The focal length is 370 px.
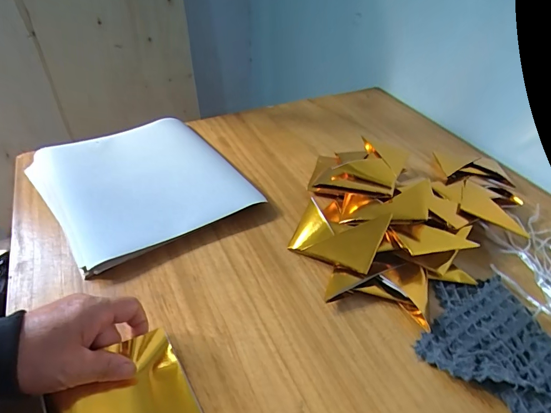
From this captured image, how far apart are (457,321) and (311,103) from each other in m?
0.465

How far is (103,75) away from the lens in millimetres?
970

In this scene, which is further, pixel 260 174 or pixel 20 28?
pixel 20 28

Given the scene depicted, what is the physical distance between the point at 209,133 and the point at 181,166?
0.376ft

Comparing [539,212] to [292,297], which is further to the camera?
[539,212]

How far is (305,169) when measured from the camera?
0.532 metres

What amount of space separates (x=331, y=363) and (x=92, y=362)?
0.194 m

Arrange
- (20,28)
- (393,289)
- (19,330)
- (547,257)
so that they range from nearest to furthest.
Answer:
1. (19,330)
2. (393,289)
3. (547,257)
4. (20,28)

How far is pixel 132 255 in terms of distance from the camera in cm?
38.8

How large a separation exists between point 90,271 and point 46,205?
0.138 meters

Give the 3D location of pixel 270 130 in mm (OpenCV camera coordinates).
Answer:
(-9, -125, 604)

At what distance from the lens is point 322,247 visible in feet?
1.314

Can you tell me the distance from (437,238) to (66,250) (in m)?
0.408

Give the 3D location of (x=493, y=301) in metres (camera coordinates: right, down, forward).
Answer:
(0.214, 0.093, 0.358)

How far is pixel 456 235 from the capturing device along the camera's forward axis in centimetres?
40.6

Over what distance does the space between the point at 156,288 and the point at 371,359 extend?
0.217 meters

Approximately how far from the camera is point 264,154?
0.561 meters

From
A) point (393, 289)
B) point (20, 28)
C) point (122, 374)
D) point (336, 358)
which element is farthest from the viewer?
point (20, 28)

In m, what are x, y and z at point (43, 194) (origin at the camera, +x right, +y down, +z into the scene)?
(-0.297, -0.016, 0.467)

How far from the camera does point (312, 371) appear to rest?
0.315m

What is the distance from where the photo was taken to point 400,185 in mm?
469

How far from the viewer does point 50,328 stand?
0.859ft
